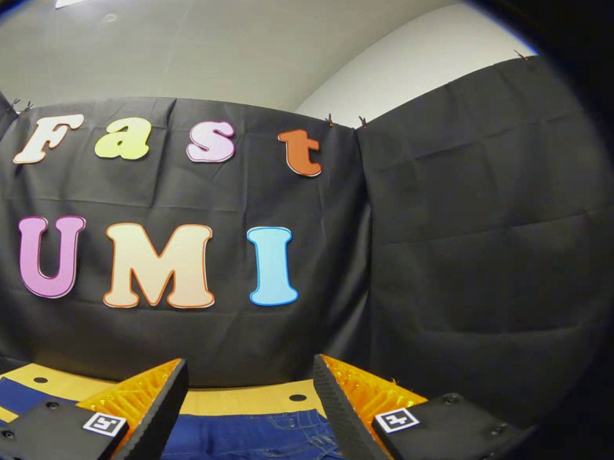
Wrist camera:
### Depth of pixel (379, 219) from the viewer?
About 1064 mm

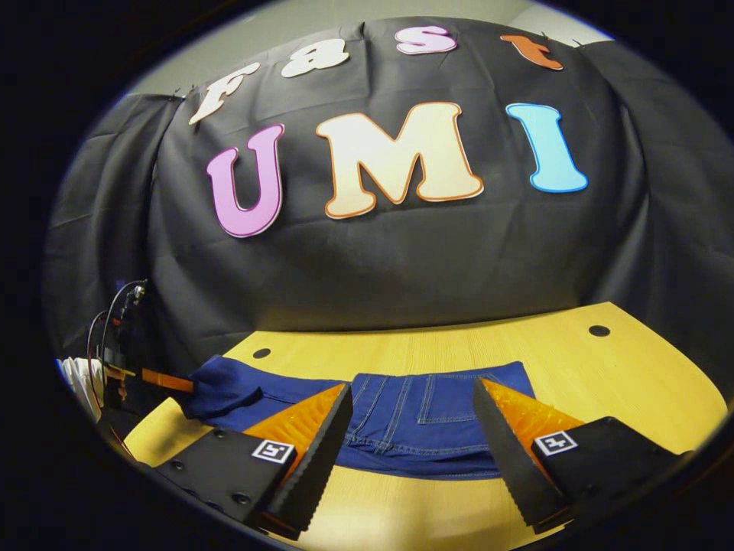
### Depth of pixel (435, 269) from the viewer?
About 556 mm

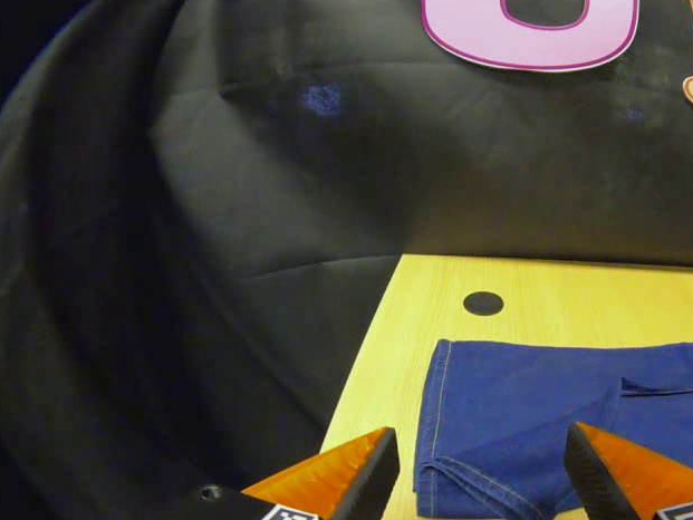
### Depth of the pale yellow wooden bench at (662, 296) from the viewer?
About 360 mm

